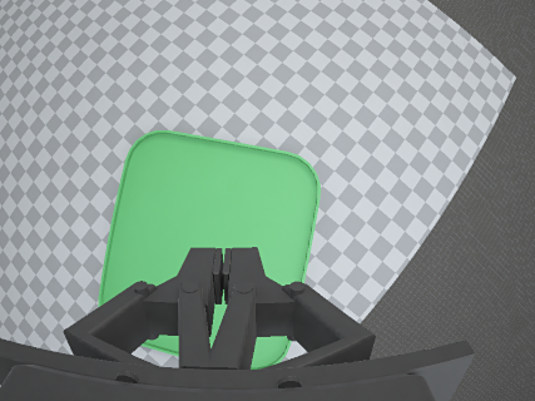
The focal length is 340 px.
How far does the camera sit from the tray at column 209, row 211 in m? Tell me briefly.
Along the camera's viewing axis, the tray is 0.388m out.
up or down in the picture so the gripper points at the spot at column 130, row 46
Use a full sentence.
In my own camera frame, to point at the spot at column 130, row 46 I have to go up.
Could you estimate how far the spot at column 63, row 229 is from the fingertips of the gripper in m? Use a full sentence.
Right now, the spot at column 63, row 229 is 0.365m from the gripper tips.
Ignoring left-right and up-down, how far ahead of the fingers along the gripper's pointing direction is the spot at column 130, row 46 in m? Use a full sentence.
Looking down the gripper's axis, the fingertips are behind the spot at column 130, row 46 by 0.363m.
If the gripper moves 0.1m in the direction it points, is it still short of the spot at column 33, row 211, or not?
yes
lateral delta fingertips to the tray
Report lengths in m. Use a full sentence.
The lateral shift required before the jaws line up with the tray is 0.036m left.
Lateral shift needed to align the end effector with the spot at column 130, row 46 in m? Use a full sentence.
Measured sideways from the fingers, the position of the spot at column 130, row 46 is 0.156m left.
